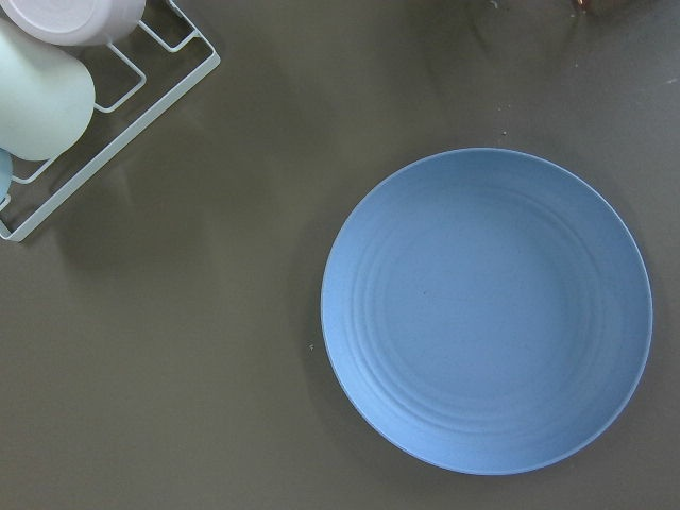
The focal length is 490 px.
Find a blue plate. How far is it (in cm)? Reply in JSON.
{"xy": [488, 310], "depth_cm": 36.6}
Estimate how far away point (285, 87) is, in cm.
40.3
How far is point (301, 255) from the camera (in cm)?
38.7
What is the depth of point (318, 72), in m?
0.402
